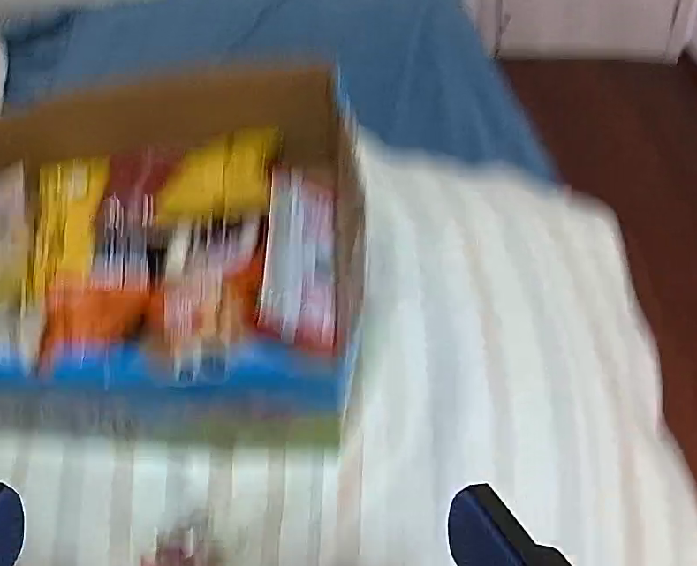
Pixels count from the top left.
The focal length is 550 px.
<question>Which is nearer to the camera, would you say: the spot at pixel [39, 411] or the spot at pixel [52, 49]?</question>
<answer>The spot at pixel [39, 411].</answer>
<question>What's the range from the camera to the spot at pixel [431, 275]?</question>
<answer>Around 41 cm.</answer>
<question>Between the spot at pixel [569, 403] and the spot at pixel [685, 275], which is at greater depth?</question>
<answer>The spot at pixel [685, 275].</answer>
